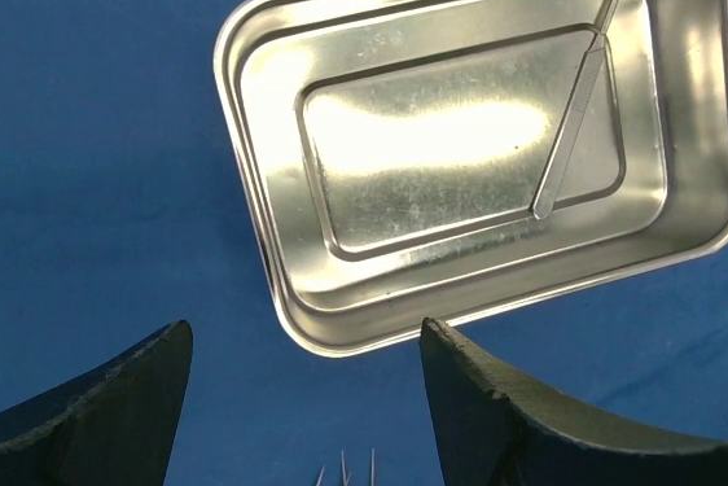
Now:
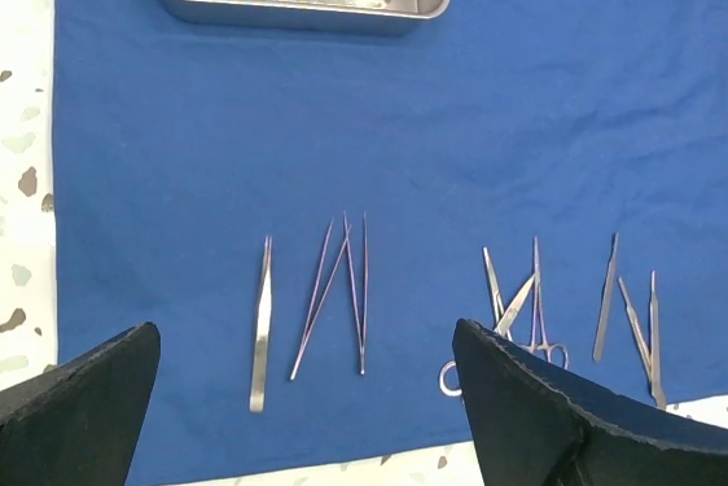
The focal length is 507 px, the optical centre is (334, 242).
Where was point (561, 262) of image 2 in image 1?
hidden
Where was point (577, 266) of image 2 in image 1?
hidden
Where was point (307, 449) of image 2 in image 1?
out of view
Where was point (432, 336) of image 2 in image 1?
out of view
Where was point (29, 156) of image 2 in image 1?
out of view
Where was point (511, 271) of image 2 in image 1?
out of view
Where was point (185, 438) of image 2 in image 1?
out of view
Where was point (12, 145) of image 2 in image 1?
out of view
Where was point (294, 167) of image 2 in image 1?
[267, 399]
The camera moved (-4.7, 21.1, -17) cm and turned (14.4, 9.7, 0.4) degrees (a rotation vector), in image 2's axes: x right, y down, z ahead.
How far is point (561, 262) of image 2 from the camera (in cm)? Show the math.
In image 1: hidden, so can't triangulate
Depth ≈ 47.3 cm
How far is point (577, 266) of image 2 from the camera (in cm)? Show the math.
In image 1: hidden, so can't triangulate
Depth ≈ 47.7 cm
